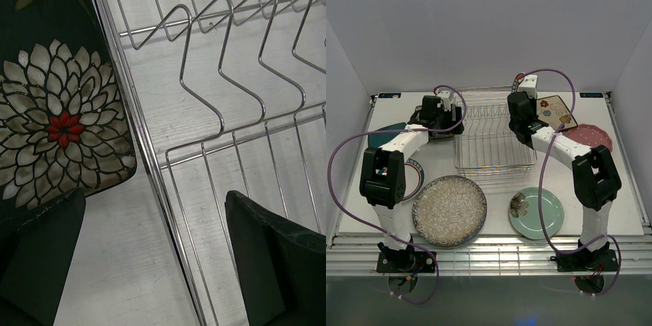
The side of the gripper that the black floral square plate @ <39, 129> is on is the left.
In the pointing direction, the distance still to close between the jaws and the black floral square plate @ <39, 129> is 0.076 m.
